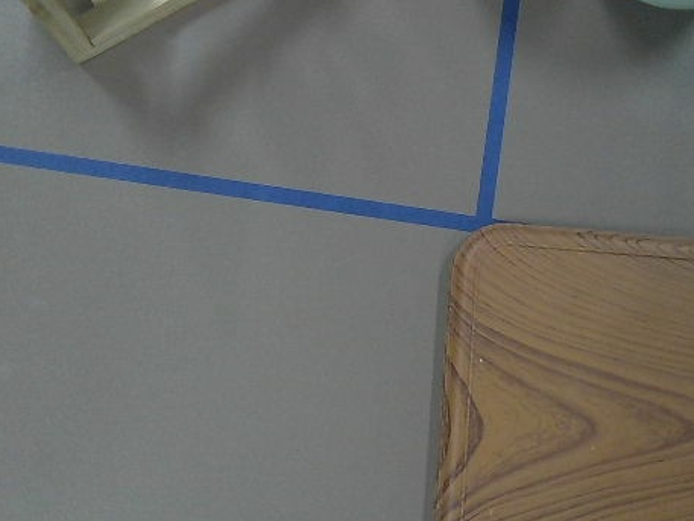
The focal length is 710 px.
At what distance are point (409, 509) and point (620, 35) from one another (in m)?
0.317

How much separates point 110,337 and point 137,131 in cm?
12.5

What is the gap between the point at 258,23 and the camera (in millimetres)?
444

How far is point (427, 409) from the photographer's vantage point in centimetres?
40.8

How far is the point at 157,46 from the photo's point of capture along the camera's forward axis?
1.455 ft

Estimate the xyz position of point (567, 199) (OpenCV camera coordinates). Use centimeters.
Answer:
(13.4, -3.7, 42.4)

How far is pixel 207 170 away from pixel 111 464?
179mm

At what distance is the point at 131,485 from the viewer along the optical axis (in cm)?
40.6

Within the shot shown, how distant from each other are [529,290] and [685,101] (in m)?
0.159

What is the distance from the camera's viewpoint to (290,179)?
16.92 inches

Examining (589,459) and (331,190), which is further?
(331,190)

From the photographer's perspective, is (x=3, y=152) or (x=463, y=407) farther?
(x=3, y=152)

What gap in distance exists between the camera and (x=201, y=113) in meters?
0.437

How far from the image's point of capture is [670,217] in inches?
16.57

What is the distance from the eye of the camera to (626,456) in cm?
39.1

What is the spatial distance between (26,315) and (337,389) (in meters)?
0.187

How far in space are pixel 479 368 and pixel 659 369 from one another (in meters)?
0.105

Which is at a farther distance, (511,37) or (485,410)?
(511,37)

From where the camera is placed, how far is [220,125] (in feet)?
1.429

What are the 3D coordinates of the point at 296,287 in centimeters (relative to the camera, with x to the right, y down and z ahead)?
(-3.0, 1.6, 42.0)

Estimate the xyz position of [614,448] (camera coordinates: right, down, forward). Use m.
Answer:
(0.152, 0.107, 0.392)
